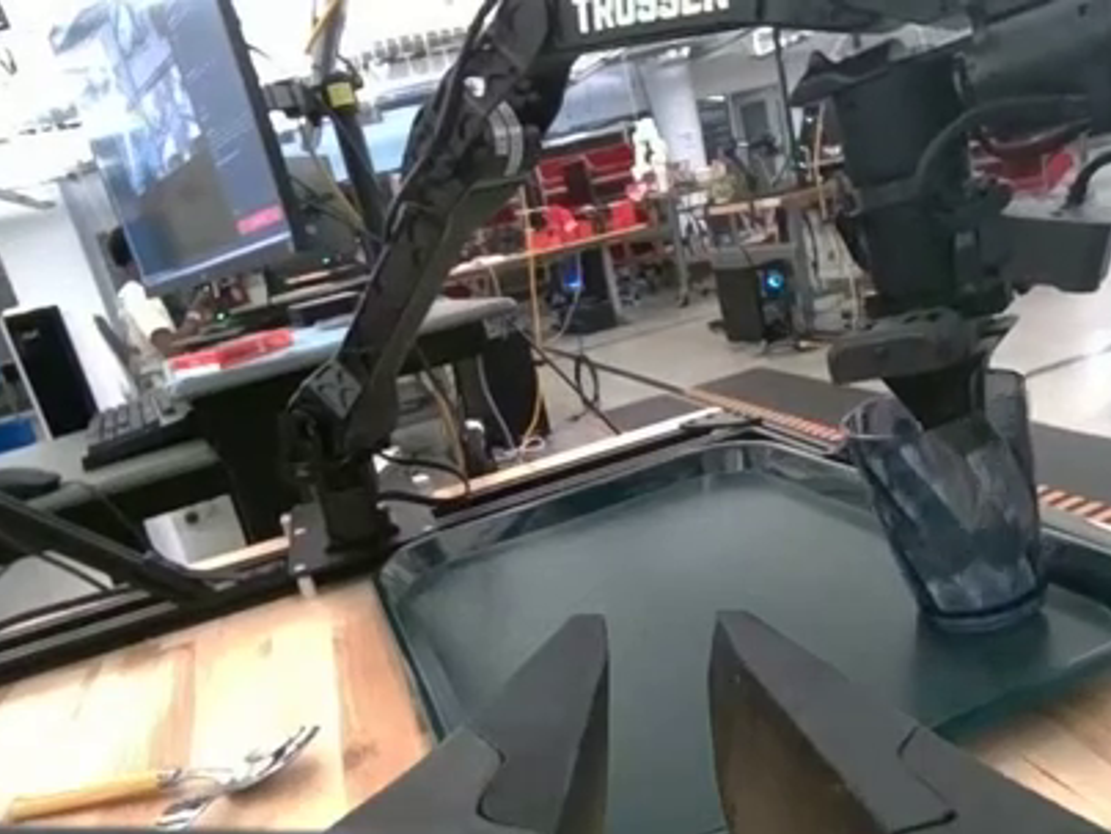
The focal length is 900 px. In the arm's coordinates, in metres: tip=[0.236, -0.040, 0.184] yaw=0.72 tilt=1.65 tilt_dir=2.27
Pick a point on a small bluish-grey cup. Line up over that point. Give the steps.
Small bluish-grey cup: at (955, 510)
Spot straight below the gripper: below the picture
Offset right in the picture ≈ 0.154 m
Offset up in the picture ≈ 0.323 m
Picture right, in the arm's axes = (cos(yaw), sin(yaw)) = (cos(0.72), sin(0.72)) = (0.752, 0.659)
Picture up, in the arm's axes = (-sin(yaw), cos(yaw)) = (-0.659, 0.752)
Move = offset right × picture right + offset up × picture up = 0.154 × (0.752, 0.659) + 0.323 × (-0.659, 0.752) = (-0.097, 0.344) m
Target = tip + move = (0.236, -0.040) + (-0.097, 0.344) = (0.139, 0.304) m
Length of the move = √((-0.097)² + 0.344²) = 0.357 m
Lined up before moving (within 0.02 m)? 0.357 ≥ 0.02, so no
